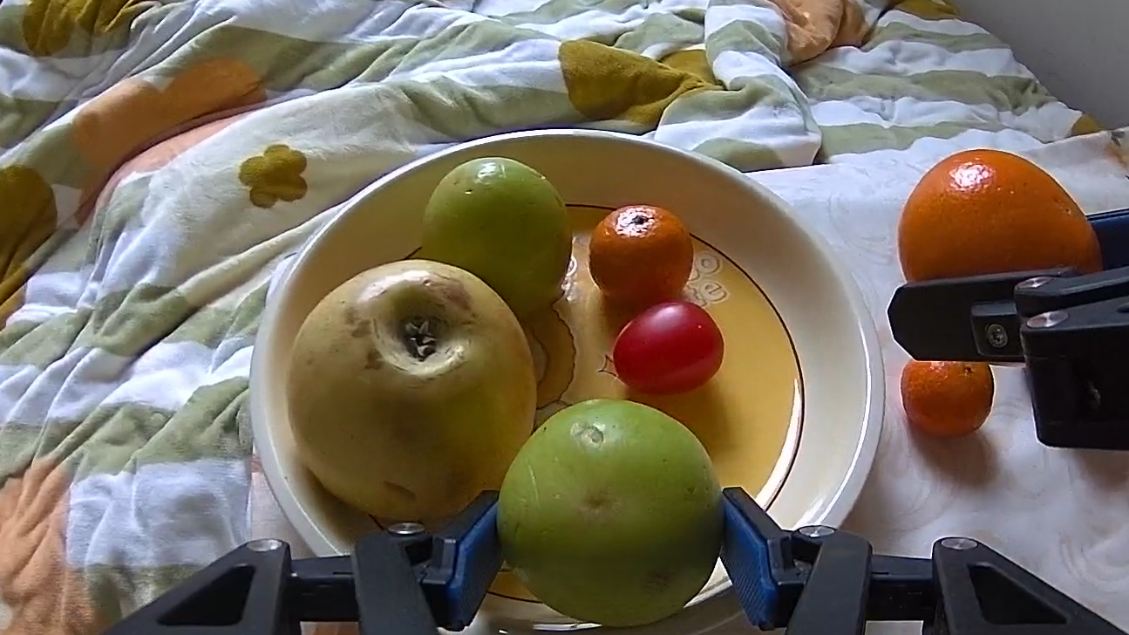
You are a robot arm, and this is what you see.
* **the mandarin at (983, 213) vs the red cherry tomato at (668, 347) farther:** red cherry tomato
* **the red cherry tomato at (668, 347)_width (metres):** 0.034
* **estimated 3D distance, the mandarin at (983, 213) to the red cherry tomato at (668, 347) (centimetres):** 10.0
